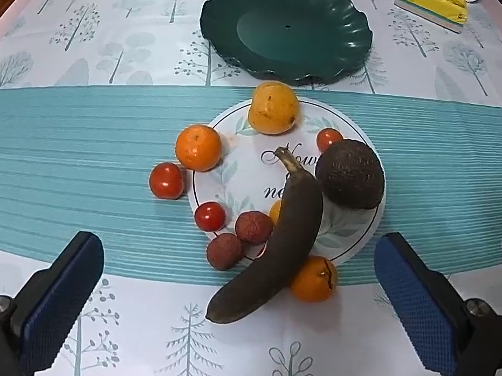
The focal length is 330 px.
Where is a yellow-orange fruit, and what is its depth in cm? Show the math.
Location: (273, 114)
Endpoints: (268, 134), (282, 83)
Size in pixels = sqrt((282 - 268)^2 + (134 - 83)^2) = 53 px
Actual size ≈ 5.5 cm
Depth = focal length * actual size / size in pixels = 330 * 5.5 / 53 = 34.2 cm
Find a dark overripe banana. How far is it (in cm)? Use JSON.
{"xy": [280, 241], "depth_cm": 24.4}
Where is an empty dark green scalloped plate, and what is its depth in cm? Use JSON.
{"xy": [285, 33], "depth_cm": 44.7}
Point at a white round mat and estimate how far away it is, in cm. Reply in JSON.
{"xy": [254, 171], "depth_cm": 33.3}
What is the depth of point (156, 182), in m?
0.298
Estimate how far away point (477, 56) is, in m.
0.450
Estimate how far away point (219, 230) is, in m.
0.296
